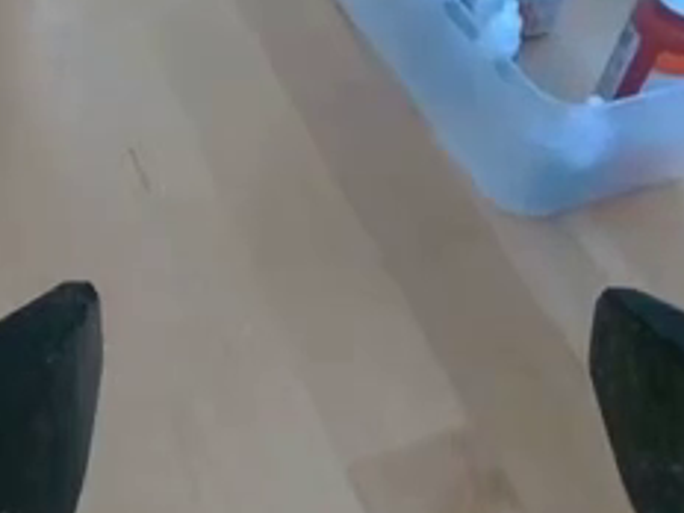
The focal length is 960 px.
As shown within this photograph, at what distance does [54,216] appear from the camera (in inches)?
13.55

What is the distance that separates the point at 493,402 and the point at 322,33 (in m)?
0.202

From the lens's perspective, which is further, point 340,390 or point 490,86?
point 490,86

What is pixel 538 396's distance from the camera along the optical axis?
13.10 inches

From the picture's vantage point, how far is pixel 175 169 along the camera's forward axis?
37.0 cm

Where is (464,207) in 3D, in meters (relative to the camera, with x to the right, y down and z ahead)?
(0.048, -0.020, 0.385)

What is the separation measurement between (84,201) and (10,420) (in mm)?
286

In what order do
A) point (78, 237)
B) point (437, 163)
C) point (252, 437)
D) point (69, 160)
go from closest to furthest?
1. point (252, 437)
2. point (78, 237)
3. point (69, 160)
4. point (437, 163)

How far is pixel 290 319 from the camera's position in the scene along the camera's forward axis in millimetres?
334

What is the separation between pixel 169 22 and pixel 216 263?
145mm

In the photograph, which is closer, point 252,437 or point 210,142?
point 252,437

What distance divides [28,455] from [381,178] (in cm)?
31.3

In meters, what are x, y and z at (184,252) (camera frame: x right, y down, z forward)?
(-0.059, -0.002, 0.345)

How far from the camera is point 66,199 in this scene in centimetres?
35.1

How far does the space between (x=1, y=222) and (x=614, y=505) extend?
230 mm

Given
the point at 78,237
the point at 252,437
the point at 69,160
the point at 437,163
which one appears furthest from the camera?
the point at 437,163

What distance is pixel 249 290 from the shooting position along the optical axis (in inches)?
13.37

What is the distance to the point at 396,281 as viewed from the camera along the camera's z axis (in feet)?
1.161

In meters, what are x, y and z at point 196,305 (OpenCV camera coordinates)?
(-0.052, 0.017, 0.331)

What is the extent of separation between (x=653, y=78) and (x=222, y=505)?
0.229 metres

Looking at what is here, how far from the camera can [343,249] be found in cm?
36.0

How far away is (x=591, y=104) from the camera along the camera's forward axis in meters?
0.346

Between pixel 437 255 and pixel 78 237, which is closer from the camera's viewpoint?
pixel 78 237
